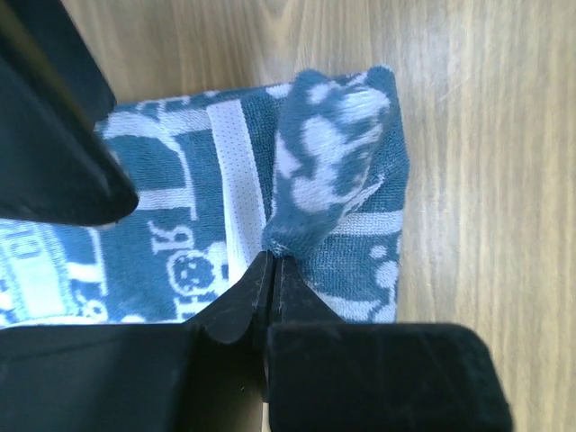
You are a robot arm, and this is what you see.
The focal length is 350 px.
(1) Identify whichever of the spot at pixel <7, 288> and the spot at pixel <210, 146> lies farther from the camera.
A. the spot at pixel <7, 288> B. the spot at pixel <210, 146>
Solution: A. the spot at pixel <7, 288>
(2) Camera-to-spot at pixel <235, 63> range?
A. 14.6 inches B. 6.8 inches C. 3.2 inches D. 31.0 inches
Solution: B. 6.8 inches
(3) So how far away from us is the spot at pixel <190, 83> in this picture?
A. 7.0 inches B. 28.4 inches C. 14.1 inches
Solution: A. 7.0 inches
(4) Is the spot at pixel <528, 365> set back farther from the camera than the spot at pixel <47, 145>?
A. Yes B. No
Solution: A. Yes
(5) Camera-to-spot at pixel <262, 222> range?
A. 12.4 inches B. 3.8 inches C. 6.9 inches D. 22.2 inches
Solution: C. 6.9 inches
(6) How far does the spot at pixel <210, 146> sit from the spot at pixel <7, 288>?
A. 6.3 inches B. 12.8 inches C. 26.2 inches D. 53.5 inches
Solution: A. 6.3 inches
